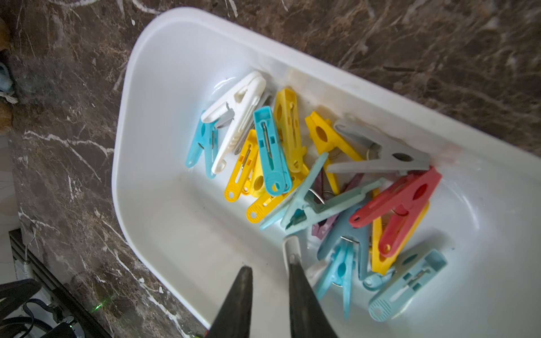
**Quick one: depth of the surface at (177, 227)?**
Approx. 6.9 inches

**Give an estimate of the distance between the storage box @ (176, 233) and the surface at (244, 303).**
Approx. 4.9 inches

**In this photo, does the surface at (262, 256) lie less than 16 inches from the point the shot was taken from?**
Yes

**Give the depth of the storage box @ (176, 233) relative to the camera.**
Approx. 6.6 inches

